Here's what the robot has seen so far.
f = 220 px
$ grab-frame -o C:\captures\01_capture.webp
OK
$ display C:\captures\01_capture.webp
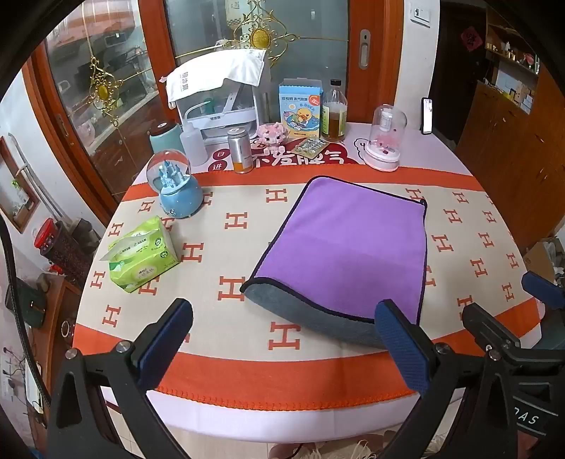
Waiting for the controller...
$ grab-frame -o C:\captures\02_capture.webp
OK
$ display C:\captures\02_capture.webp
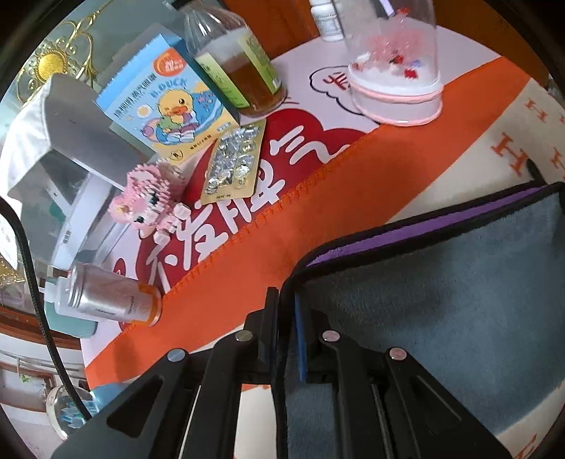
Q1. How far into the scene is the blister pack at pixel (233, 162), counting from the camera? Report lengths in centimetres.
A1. 23.3 cm

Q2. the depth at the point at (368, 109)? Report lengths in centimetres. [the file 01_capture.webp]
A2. 69.5 cm

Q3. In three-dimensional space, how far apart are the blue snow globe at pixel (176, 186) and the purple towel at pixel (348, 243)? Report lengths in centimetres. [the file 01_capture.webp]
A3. 36.5 cm

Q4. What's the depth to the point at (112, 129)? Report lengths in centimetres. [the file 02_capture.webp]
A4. 26.0 cm

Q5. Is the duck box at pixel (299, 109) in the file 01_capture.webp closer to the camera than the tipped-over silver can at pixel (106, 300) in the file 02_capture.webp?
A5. No

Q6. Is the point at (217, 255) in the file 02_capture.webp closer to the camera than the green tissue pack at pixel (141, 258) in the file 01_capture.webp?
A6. Yes

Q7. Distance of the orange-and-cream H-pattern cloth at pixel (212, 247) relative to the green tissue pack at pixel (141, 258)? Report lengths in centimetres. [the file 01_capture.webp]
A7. 14.1 cm

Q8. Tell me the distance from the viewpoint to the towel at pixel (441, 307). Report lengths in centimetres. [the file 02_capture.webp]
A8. 11.1 cm

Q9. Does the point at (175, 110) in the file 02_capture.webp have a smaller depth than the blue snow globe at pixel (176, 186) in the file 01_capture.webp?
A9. Yes

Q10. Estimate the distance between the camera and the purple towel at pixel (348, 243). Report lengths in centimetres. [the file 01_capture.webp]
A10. 39.1 cm

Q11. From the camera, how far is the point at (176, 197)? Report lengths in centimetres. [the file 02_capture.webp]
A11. 24.4 cm

